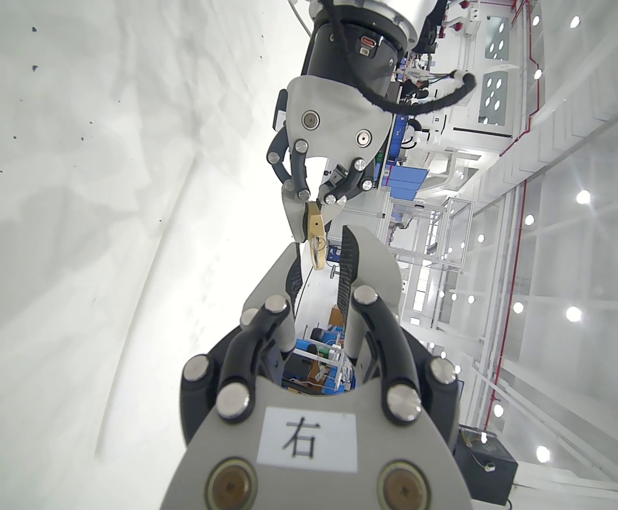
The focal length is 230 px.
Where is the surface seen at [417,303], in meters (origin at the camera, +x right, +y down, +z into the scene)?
(3.241, 1.730, 6.970)

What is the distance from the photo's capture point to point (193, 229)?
0.24m

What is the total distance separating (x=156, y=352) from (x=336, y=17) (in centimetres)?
31.1

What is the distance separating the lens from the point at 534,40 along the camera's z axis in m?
4.52

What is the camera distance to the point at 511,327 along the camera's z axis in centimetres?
533.9

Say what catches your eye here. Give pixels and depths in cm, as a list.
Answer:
- brass lock [316,241]: 17.3 cm

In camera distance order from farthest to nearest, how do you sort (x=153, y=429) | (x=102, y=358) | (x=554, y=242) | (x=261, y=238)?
(x=554, y=242) > (x=261, y=238) > (x=153, y=429) > (x=102, y=358)

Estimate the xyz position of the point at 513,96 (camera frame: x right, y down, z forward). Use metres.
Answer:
(5.073, -3.786, 5.322)

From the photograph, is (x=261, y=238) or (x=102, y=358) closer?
(x=102, y=358)

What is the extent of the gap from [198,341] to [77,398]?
12.8cm

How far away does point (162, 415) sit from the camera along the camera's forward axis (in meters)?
0.25

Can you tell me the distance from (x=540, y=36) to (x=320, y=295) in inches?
295.70

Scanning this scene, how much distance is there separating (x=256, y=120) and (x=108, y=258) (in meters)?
0.23

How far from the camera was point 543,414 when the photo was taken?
154.88 inches

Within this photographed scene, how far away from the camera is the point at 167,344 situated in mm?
239

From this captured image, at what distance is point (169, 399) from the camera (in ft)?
0.83

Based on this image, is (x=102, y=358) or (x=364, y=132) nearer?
(x=364, y=132)

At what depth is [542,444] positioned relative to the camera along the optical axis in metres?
3.79
